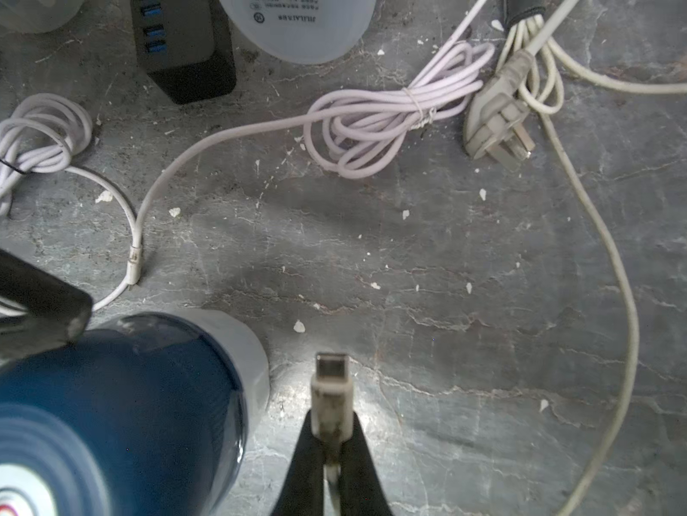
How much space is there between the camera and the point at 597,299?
0.184m

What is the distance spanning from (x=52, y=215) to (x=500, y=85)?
0.991 feet

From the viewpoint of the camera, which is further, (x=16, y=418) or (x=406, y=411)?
(x=406, y=411)

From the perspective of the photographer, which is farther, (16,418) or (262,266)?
(262,266)

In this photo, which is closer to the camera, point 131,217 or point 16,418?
point 16,418

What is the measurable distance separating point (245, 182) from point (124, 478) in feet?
0.513

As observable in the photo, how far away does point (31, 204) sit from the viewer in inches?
7.84

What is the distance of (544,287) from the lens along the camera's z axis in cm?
18.5

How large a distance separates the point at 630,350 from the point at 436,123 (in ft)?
0.587

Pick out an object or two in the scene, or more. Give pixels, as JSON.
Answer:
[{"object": "white charging cable plug", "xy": [330, 384]}]

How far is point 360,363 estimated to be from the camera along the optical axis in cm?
18.7

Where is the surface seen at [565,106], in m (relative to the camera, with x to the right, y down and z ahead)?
(0.143, -0.091, 0.189)

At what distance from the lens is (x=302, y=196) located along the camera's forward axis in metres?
0.193

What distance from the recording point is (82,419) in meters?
0.078

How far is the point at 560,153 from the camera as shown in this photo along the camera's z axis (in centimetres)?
18.5

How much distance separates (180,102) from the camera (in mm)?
196

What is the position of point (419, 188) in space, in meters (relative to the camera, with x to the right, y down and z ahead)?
(0.049, -0.042, 0.190)

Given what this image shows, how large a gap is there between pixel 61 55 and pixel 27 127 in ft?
0.220
